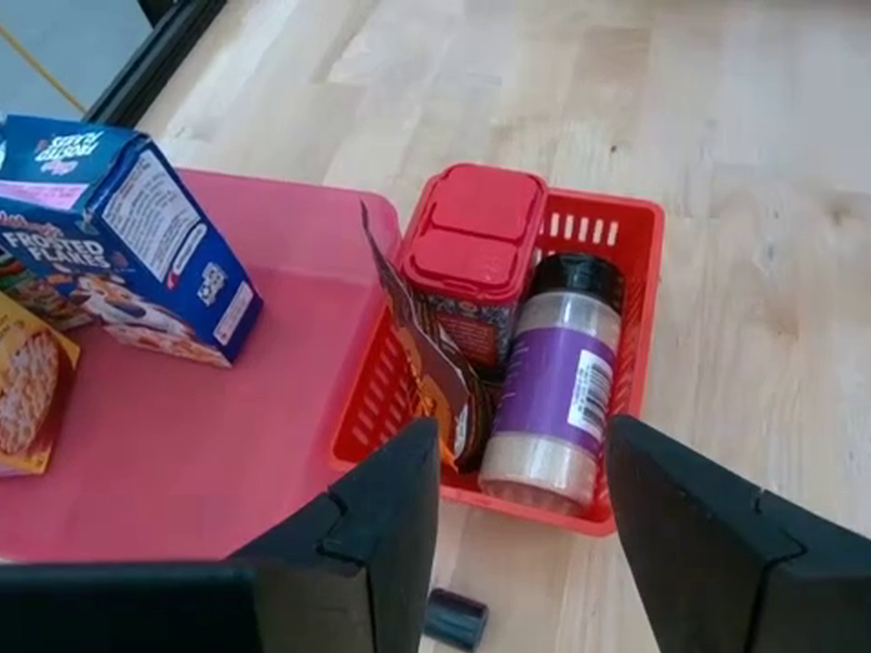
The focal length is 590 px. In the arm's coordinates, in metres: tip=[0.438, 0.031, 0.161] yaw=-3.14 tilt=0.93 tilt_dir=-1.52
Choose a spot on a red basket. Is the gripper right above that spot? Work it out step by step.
Red basket: pixel (606, 237)
Where the gripper would land: (514, 590)
Error right in the image: about 0.050 m
Error up in the image: about 0.150 m
Image right, in the arm's axes = (cos(yaw), sin(yaw)) = (cos(-3.14), sin(-3.14)) = (-1.000, -0.002)
Image up, in the arm's axes = (-sin(yaw), cos(yaw)) = (0.002, -1.000)
Move = error right * image right + error up * image up = 0.050 * (-1.000, -0.002) + 0.150 * (0.002, -1.000) = (-0.050, -0.150) m
Target = tip + move = (0.438, 0.031) + (-0.050, -0.150) = (0.388, -0.119) m
Distance to move = sqrt((-0.050)^2 + (-0.150)^2) = 0.158 m
Lined up (within 0.02 m)? 0.158 >= 0.02, so no
